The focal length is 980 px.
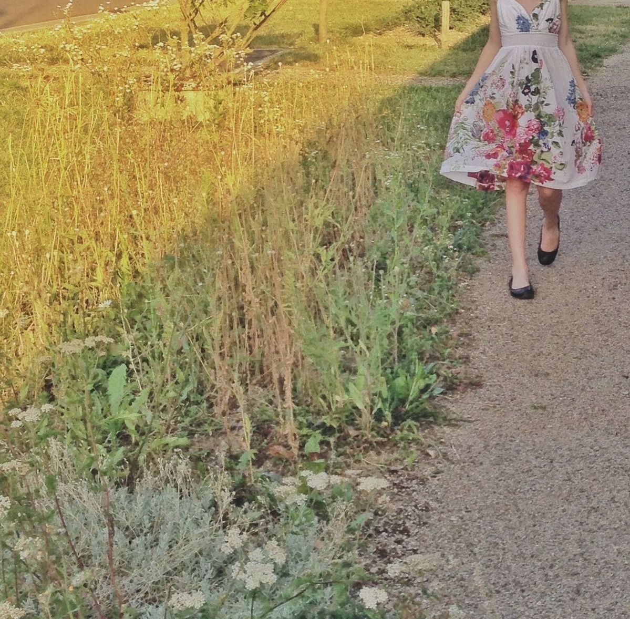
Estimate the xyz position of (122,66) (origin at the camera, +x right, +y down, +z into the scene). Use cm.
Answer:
(-112, -140, 569)

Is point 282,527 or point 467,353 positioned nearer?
point 282,527

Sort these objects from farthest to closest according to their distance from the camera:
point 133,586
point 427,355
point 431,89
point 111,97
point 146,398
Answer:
point 431,89 > point 111,97 > point 427,355 > point 146,398 > point 133,586

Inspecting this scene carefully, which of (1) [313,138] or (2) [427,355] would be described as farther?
(1) [313,138]

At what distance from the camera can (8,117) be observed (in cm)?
780

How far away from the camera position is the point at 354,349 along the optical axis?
12.3 ft

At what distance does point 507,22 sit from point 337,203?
1.58m

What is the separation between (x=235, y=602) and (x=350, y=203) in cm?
354

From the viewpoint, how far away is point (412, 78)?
11133mm

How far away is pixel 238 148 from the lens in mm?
5359

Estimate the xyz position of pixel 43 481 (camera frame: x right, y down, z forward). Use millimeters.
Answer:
(-811, 512, 2936)

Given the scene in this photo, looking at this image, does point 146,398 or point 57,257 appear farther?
point 57,257

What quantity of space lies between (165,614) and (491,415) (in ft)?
5.76

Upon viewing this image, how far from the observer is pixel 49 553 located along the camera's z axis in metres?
2.20

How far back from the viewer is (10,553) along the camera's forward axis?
8.79 feet

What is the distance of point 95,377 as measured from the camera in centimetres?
383

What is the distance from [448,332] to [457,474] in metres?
1.21

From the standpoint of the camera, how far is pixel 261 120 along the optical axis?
5855mm

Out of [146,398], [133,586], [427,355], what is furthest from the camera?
[427,355]

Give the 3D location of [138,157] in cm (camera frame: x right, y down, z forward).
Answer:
(-90, -77, 498)

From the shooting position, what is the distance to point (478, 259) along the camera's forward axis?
5426 millimetres

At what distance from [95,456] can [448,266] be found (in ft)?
10.2

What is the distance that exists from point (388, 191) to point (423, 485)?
3076 millimetres
